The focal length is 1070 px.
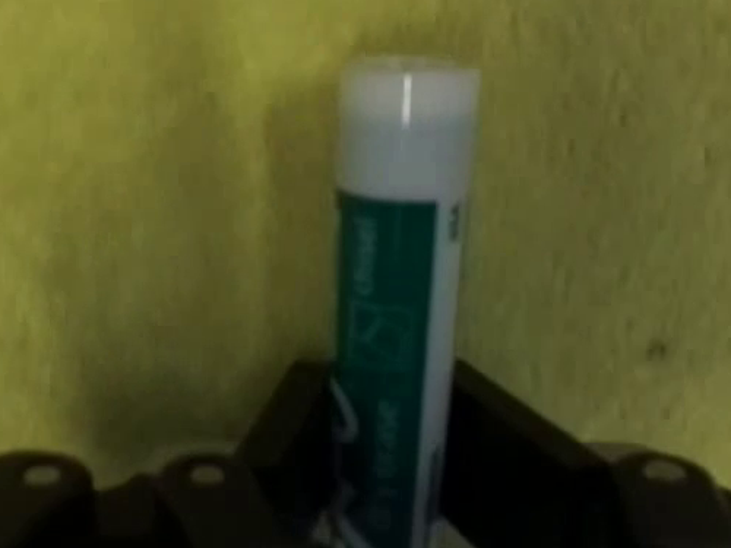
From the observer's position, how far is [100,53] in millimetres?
152

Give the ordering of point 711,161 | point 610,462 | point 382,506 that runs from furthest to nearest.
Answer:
point 711,161 > point 382,506 > point 610,462

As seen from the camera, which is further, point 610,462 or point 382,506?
point 382,506

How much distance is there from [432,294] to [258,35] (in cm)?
4.6

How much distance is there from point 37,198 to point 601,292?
97 millimetres

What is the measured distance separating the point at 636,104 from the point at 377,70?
0.180 feet

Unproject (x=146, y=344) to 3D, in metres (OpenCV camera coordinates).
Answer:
(-0.035, 0.011, 0.167)

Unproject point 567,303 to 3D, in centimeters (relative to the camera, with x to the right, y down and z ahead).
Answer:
(3.3, 0.5, 19.1)

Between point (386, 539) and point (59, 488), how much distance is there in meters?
0.06

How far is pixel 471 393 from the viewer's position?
15.8cm

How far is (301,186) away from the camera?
0.17 metres

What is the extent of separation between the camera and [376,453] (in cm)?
15.7

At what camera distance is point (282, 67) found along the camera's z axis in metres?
0.16

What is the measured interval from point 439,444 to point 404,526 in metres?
0.01

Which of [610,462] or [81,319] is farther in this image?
[81,319]

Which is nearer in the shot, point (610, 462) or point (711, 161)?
point (610, 462)

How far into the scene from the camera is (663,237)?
0.633ft

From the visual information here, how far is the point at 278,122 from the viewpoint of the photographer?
6.46 inches

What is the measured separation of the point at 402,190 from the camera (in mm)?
148

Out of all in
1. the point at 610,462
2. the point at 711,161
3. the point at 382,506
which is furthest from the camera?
the point at 711,161

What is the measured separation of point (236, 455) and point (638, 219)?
0.09 meters

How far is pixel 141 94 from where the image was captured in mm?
156

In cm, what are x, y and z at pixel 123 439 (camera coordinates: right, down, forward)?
(-3.9, 2.7, 16.9)
